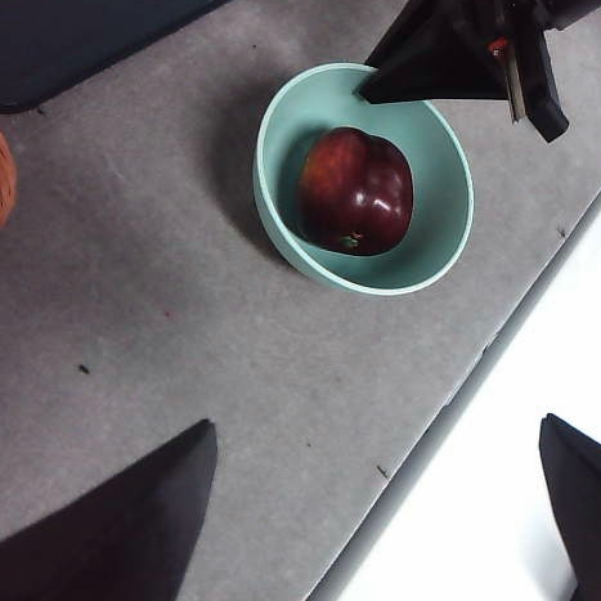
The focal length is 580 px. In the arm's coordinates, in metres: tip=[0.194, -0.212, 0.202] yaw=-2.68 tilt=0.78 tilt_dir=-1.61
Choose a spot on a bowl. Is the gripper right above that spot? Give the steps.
Bowl: at (317, 102)
Spot straight below the gripper: (219, 458)
Gap right in the picture ≈ 0.029 m
Gap up in the picture ≈ 0.179 m
Picture right, in the arm's axes = (cos(yaw), sin(yaw)) = (cos(-2.68), sin(-2.68)) = (-0.895, -0.445)
Picture up, in the arm's axes = (-sin(yaw), cos(yaw)) = (0.445, -0.895)
Move = gap right × picture right + gap up × picture up = 0.029 × (-0.895, -0.445) + 0.179 × (0.445, -0.895) = (0.054, -0.173) m
New position = tip + move = (0.194, -0.212) + (0.054, -0.173) = (0.248, -0.385) m
Length of the move = √(0.054² + (-0.173)²) = 0.181 m
Lined up (within 0.02 m)? 0.181 ≥ 0.02, so no
